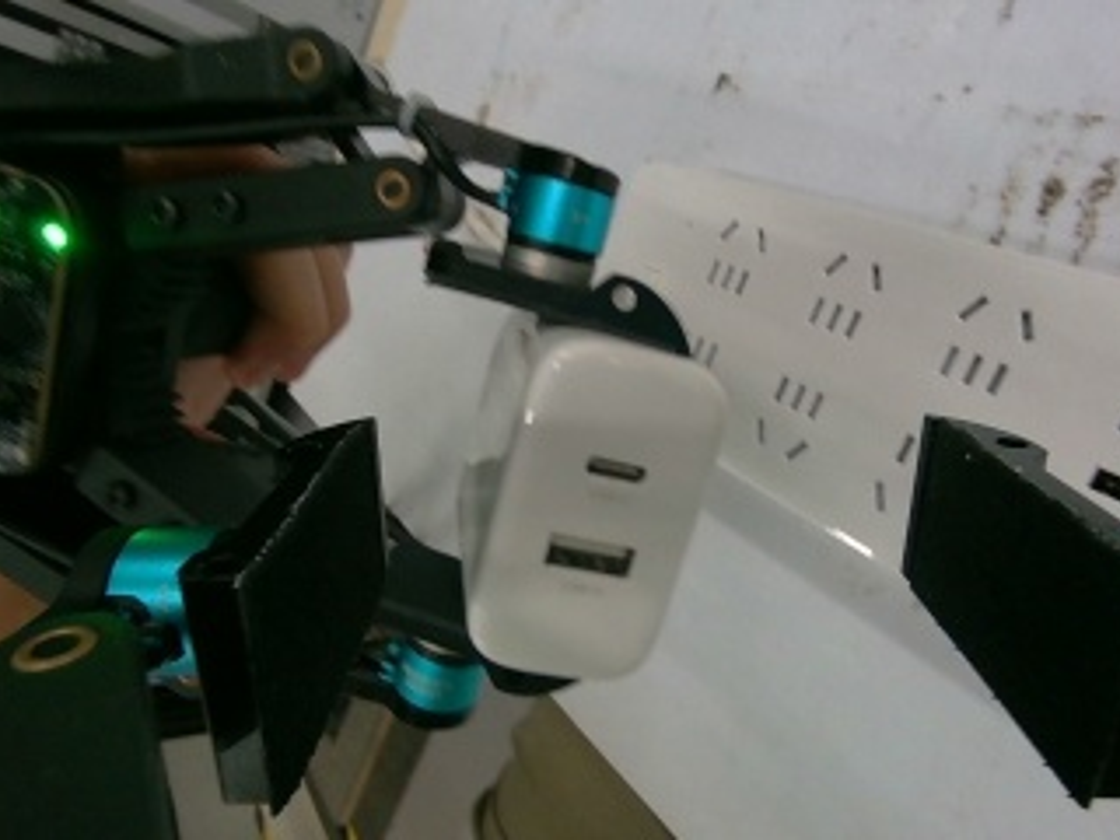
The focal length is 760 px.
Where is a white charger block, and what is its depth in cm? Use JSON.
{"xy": [607, 411], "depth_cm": 8.3}
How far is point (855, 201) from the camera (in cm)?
25.0
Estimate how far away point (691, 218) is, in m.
0.262
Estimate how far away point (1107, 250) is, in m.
0.196
